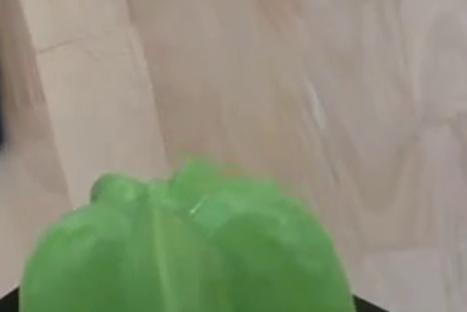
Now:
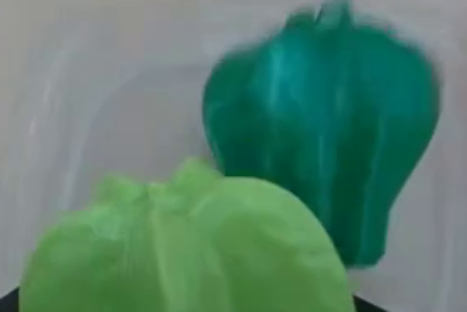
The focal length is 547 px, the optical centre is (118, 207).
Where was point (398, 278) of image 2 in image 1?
out of view
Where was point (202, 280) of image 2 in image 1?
moved
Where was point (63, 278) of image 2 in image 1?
moved
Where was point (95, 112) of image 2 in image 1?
out of view
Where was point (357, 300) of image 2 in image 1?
on the gripper
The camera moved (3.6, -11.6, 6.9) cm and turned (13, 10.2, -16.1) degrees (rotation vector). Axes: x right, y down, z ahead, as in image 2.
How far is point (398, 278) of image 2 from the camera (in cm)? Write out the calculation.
Same point in image 1: out of view, so can't triangulate
Depth ≈ 14.9 cm
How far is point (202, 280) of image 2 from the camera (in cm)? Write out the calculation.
Same point in image 1: it moved, so can't triangulate
Depth ≈ 7.7 cm
